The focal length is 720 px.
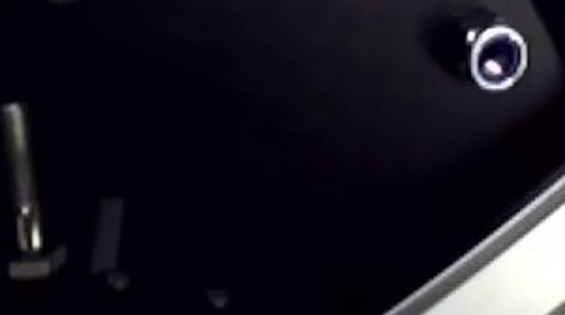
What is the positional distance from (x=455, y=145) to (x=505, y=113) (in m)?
0.018

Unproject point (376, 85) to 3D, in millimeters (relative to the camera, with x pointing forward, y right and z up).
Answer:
(195, 26, 19)

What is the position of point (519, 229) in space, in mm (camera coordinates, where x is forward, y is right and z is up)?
(236, 81, -24)

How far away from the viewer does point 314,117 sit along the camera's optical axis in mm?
195

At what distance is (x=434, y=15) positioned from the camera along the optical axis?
0.189 meters

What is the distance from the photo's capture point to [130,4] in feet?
0.562

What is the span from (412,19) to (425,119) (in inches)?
1.17

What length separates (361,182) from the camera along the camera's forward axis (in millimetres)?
207

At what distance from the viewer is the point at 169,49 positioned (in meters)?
0.178

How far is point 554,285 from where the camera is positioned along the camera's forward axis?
0.251 m

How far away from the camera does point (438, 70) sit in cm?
19.7

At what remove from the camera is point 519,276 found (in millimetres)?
245

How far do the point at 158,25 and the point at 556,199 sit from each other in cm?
14.6

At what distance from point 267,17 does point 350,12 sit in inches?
0.86

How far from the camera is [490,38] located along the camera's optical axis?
18.1 cm

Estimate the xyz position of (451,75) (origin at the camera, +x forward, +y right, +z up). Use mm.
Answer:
(198, 48, 23)

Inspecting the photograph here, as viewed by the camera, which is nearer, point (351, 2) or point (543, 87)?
point (351, 2)

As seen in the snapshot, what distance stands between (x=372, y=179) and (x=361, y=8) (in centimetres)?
5.0

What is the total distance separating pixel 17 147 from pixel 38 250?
2.9 centimetres
